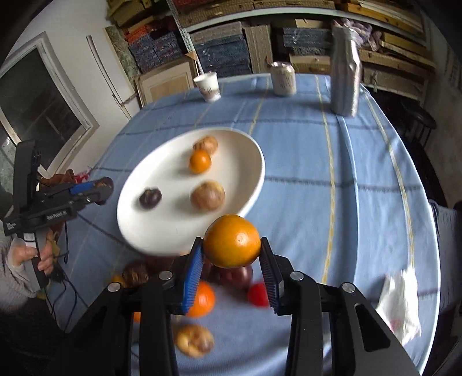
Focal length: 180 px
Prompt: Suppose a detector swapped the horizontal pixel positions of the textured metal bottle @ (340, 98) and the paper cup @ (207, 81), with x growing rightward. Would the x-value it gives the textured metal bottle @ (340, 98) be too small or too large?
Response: too small

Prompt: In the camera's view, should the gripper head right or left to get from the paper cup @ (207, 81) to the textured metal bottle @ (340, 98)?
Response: right

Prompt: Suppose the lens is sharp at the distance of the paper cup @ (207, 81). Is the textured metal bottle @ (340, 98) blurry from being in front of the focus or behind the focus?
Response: in front of the focus

